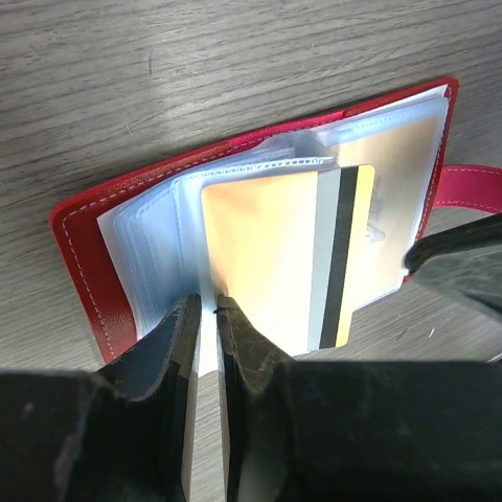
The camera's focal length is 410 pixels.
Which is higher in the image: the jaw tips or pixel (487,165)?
Pixel (487,165).
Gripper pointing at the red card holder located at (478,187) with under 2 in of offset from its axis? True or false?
False.
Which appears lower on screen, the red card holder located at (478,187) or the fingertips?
The fingertips.
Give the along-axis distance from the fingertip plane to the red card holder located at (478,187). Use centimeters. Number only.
5.3
